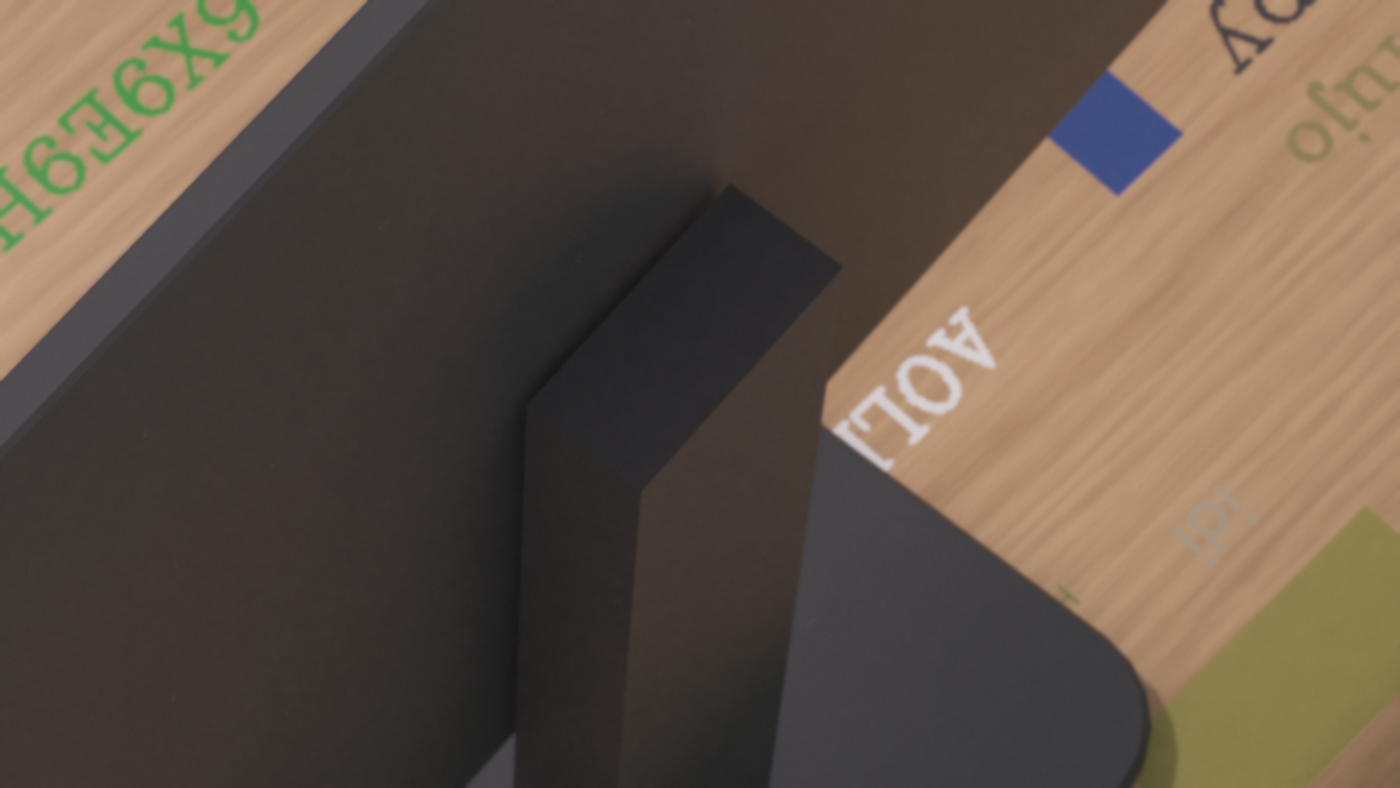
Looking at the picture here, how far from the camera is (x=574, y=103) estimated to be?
92.9 centimetres

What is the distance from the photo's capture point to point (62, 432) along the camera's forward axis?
32.57 inches

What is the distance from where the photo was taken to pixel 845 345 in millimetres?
1177

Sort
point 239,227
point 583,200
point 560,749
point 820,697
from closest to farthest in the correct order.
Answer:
point 239,227, point 583,200, point 560,749, point 820,697

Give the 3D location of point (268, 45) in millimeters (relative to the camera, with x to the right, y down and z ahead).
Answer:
(-98, -79, 1351)

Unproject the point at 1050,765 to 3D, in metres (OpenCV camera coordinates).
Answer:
(0.075, 0.079, 1.274)

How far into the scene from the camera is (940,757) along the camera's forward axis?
1.274m

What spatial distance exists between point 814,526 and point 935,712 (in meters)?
0.050

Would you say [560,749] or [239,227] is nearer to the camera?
[239,227]

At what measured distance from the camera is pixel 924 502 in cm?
130.0

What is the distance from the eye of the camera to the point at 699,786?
1.187m

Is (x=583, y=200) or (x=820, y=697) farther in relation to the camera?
(x=820, y=697)

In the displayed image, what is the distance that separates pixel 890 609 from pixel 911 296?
0.081 metres

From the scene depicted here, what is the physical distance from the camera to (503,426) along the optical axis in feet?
3.313

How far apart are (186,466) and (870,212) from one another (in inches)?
10.71

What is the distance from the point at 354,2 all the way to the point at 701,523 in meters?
0.335

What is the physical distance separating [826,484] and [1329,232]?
134 millimetres

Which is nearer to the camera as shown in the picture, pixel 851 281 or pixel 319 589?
pixel 319 589

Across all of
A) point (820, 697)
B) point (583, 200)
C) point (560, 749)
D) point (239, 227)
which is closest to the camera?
point (239, 227)

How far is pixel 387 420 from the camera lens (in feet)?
3.123

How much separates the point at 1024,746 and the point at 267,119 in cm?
47.3

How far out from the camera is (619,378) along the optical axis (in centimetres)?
101.0

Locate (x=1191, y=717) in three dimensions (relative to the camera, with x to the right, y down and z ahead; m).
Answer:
(0.107, 0.070, 1.291)
